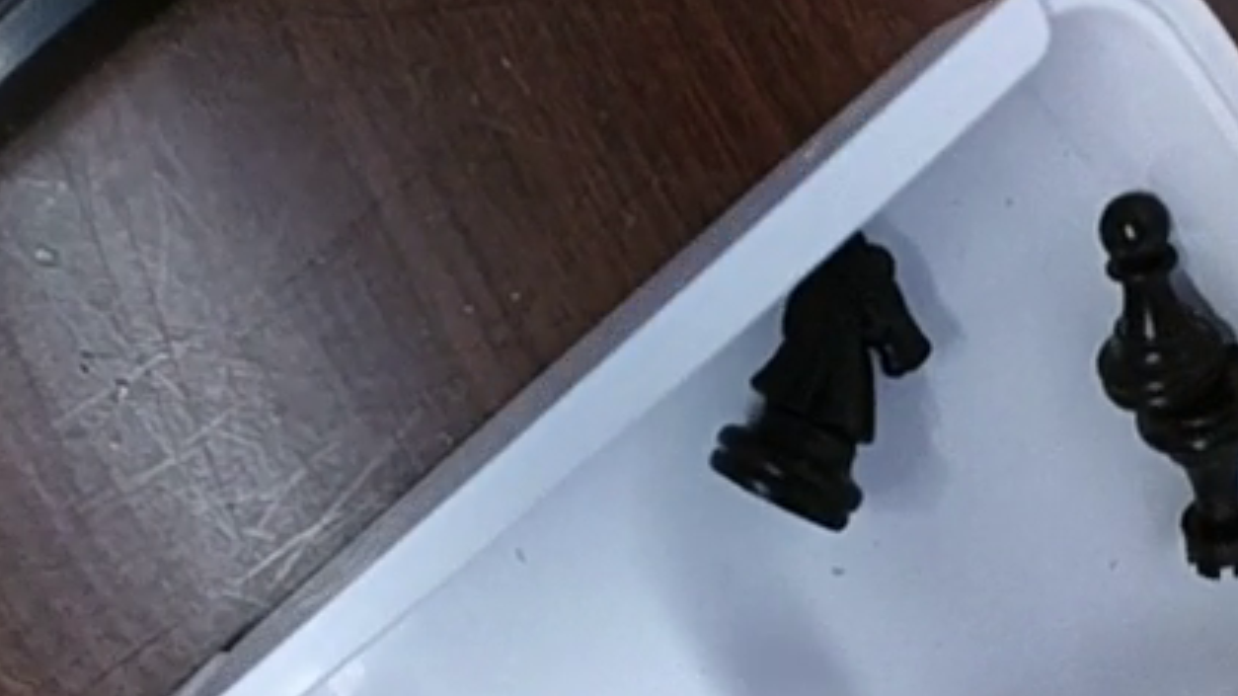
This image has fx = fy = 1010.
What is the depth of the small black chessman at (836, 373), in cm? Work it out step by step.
Real size ≈ 3.0 cm
Opposite edges: (772, 502), (893, 261)
Size in pixels = sqrt((893 - 772)^2 + (502 - 261)^2) = 270 px
Distance = focal length * real size / size in pixels = 1010 * 3.0 / 270 = 11.2 cm
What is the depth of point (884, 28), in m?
0.12
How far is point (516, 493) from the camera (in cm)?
8.1
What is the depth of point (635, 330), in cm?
8.0
